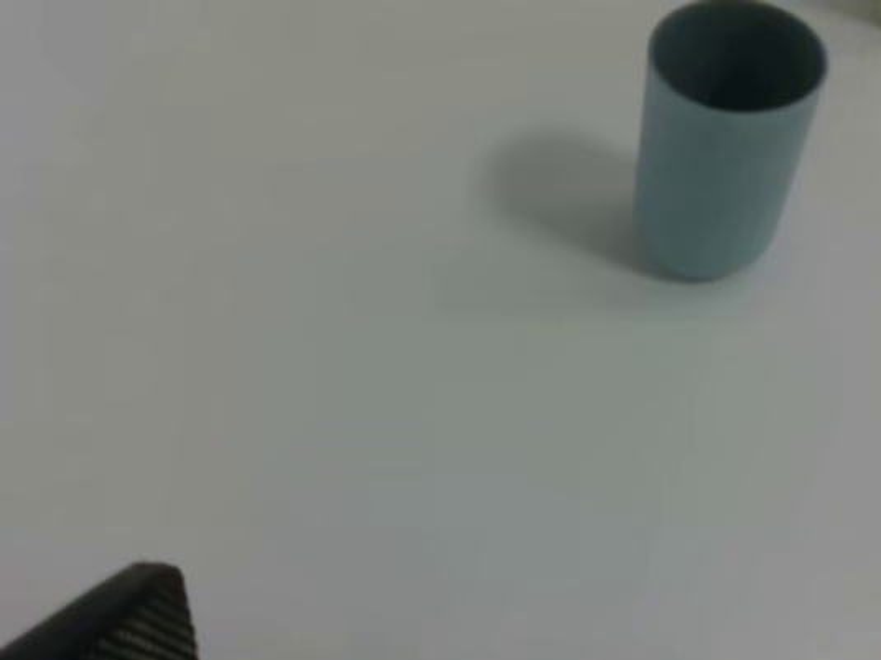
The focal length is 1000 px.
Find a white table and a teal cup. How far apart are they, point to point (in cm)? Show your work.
White table: pixel (414, 430), depth: about 37.5 cm
Teal cup: pixel (730, 142), depth: about 36.3 cm
Gap in the image plane: about 15.6 cm
Depth gap = 37.5 - 36.3 = 1.2 cm
Distance = sqrt(gap in the image plane^2 + depth gap^2) = sqrt(15.6^2 + 1.2^2) = 15.6 cm
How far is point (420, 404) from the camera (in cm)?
38.4
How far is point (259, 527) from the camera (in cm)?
34.9
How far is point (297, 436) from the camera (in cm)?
37.4
